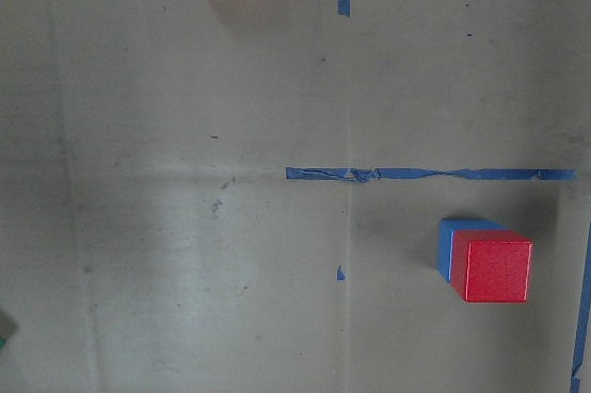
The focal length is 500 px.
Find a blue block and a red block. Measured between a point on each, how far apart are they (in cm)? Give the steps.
Blue block: pixel (449, 226), depth: about 43.5 cm
Red block: pixel (492, 260), depth: about 37.1 cm
Offset across the image: about 3.4 cm
Depth offset = 43.5 - 37.1 = 6.4 cm
Distance = sqrt(offset across the image^2 + depth offset^2) = sqrt(3.4^2 + 6.4^2) = 7.2 cm
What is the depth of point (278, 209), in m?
0.460
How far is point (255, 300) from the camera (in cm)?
48.0
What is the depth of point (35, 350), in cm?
48.9
